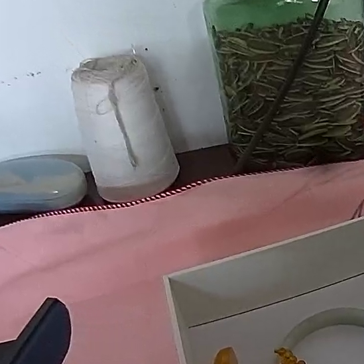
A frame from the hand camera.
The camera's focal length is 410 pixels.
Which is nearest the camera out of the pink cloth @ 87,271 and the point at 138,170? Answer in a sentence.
Looking at the pink cloth @ 87,271 and the point at 138,170, the camera sits closer to the pink cloth @ 87,271.
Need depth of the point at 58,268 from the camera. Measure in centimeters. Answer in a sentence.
In camera coordinates, the point at 58,268 has a depth of 27.5 centimeters.
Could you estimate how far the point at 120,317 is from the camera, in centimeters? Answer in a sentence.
The camera sees the point at 120,317 at a depth of 23.8 centimeters.
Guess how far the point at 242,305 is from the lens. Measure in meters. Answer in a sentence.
Along the camera's viewing axis, the point at 242,305 is 0.215 meters out.
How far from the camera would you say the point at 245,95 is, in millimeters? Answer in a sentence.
Looking through the camera, the point at 245,95 is about 295 millimeters away.
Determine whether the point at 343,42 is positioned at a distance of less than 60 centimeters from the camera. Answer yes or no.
Yes.
